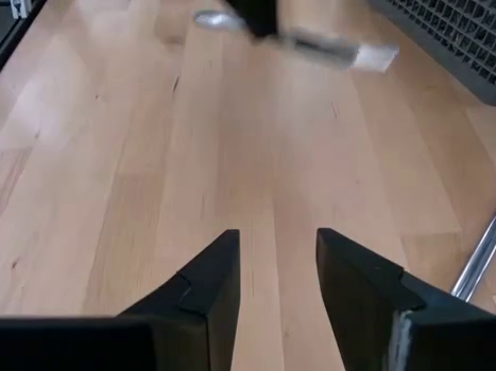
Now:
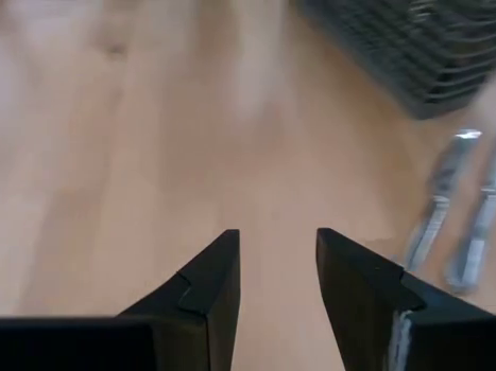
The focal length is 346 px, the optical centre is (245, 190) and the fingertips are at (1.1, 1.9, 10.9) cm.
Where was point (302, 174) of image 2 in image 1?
[362, 164]
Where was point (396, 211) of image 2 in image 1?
[467, 205]
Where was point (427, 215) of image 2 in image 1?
out of view
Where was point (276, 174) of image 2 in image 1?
[335, 164]
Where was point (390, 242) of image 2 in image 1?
[459, 237]
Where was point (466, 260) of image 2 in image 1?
out of view
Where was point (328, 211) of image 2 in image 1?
[390, 203]
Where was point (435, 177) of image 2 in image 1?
out of view
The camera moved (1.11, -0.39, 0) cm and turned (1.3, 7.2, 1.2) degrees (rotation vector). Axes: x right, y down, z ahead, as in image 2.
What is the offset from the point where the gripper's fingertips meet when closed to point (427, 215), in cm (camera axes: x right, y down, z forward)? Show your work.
Same point in image 1: out of view, so can't triangulate
Depth ~ 28.6 cm
Right of the camera ~ 15.2 cm
Down from the camera ~ 2.1 cm
Offset = (right, down, depth) - fingertips = (15.2, 2.1, 28.6) - (1.1, 1.9, 10.9) = (14.1, 0.2, 17.7) cm
Would closing now pinch that exact spot? no
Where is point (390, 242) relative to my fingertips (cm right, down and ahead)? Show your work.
Same point in image 1: (459, 237)
Lens distortion: small
Without the rotation = (459, 237) rotated by (-1.3, -7.2, -1.2) degrees = (404, 238)
Shift in x = 404 - 390 = 14 px
Pixels from centre = 404 - 245 = 159 px
Depth = (focal length * move right - pixels from centre * move ahead) / shift = (346 * 1.11 - 159 * 0) / 14 = (384.06 - 0) / 14 = 384.06 / 14 = 27.4 cm
Right of the camera = (x - centre x) * depth / focal length = (390 - 245) * 27.4 / 346 = 11.5 cm
Down from the camera = (y - centre y) * depth / focal length = (242 - 190) * 27.4 / 346 = 4.1 cm
Offset = (right, down, depth) - fingertips = (11.5, 4.1, 27.4) - (1.1, 1.9, 10.9) = (10.4, 2.2, 16.5) cm
Would closing now pinch that exact spot? no
